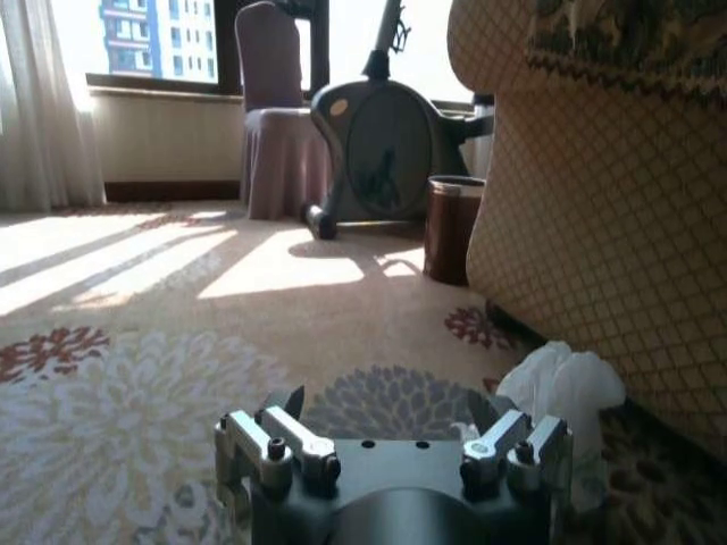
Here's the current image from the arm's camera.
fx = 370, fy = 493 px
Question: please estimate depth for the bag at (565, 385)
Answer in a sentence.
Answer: Relative to the camera, the bag at (565, 385) sits at a depth of 46.7 cm.

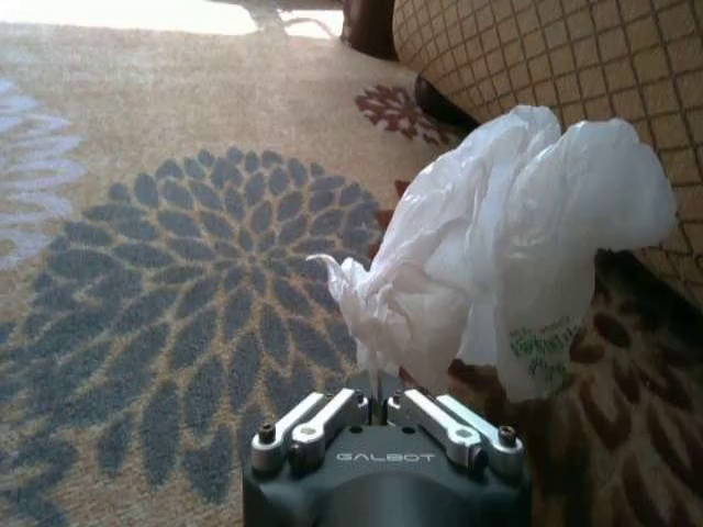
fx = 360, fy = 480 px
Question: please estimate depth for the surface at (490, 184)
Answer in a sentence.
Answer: Relative to the camera, the surface at (490, 184) sits at a depth of 22.8 cm.

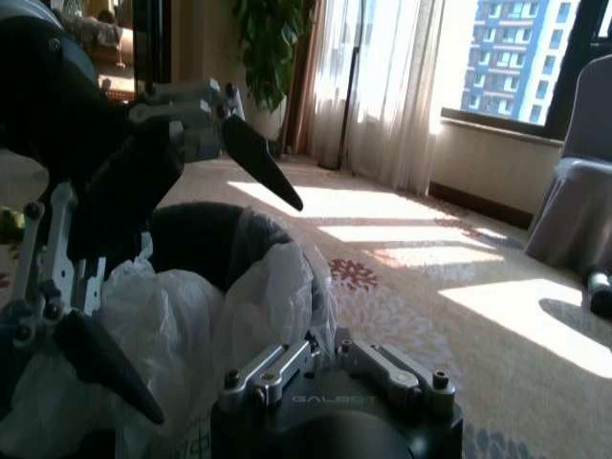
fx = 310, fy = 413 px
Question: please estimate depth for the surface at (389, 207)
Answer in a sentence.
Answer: Relative to the camera, the surface at (389, 207) sits at a depth of 212.9 cm.

